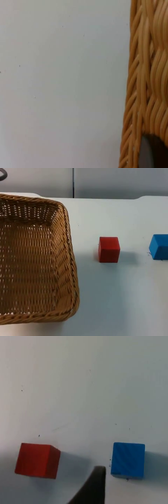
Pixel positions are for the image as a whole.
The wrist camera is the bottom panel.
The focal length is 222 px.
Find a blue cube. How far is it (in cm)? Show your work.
Pixel: (128, 460)
Edges: (111, 460), (144, 462)
Span in the image = √((144 − 111)² + (462 − 460)²) = 33 px
Real span ≈ 4.9 cm
Depth = focal length × real span ÷ span in the image = 222 × 4.9 ÷ 33 = 33.0 cm
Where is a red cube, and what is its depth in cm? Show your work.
Pixel: (37, 460)
Edges: (17, 456), (58, 464)
Span in the image = √((58 − 17)² + (464 − 456)²) = 42 px
Real span ≈ 6.7 cm
Depth = focal length × real span ÷ span in the image = 222 × 6.7 ÷ 42 = 35.4 cm
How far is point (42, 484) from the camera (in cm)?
38.5
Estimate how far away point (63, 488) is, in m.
0.379
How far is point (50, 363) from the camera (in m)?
0.472
